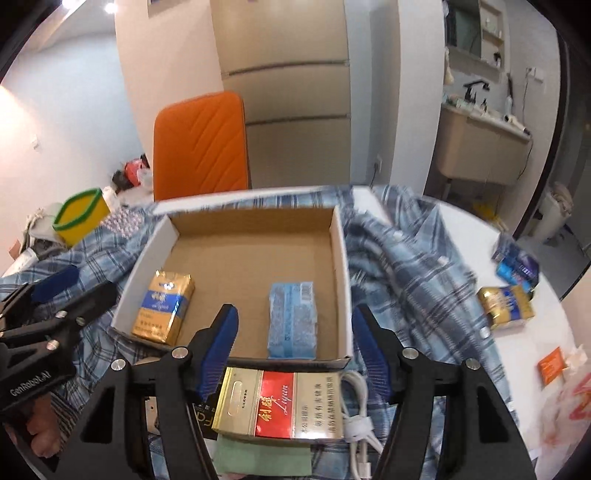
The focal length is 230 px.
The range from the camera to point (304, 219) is 28.8 centimeters.
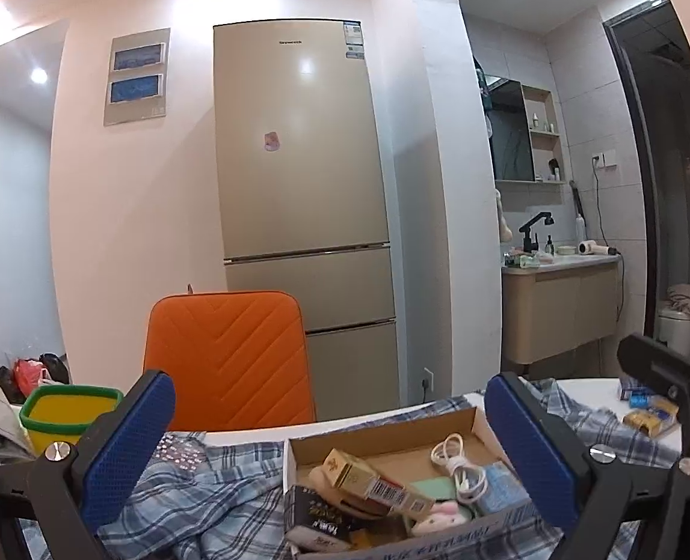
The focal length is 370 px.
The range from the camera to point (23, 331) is 220.0 centimeters.
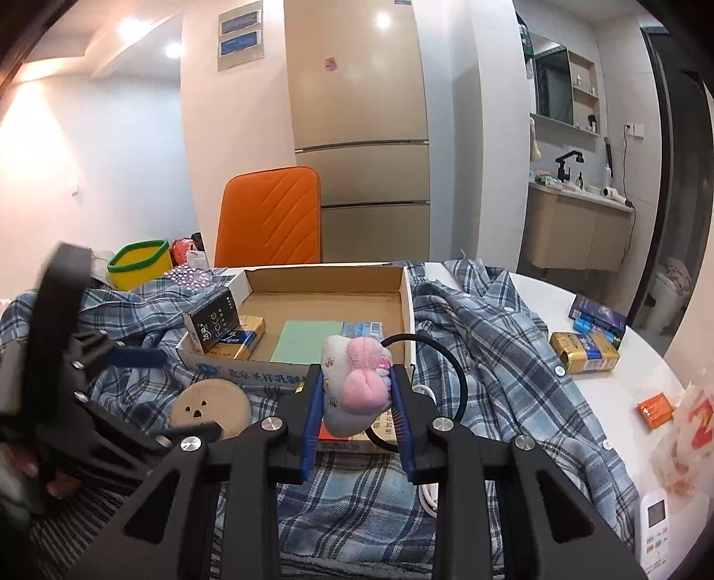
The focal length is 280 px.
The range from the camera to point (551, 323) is 30.4 centimeters.
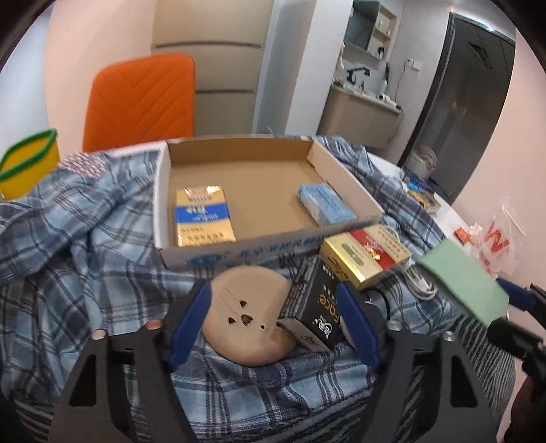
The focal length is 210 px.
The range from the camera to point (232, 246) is 16.4 centimeters.
